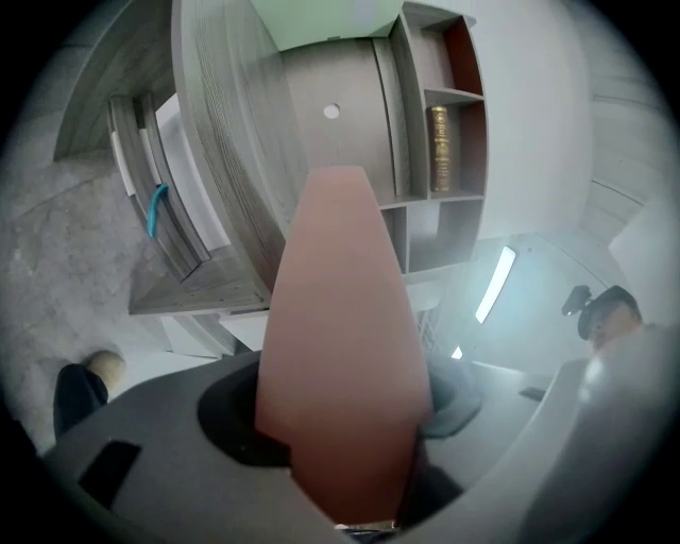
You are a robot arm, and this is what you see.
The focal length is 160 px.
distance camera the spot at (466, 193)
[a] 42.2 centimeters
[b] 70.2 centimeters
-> a
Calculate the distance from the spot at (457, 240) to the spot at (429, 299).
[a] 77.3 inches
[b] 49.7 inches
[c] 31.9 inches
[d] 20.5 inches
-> d
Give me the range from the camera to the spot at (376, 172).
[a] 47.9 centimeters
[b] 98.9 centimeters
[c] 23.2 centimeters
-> a
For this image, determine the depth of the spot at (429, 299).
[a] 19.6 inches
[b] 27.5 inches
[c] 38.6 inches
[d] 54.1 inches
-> c
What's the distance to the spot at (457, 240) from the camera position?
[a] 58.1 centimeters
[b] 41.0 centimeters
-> a
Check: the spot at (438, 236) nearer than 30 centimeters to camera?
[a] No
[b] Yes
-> a
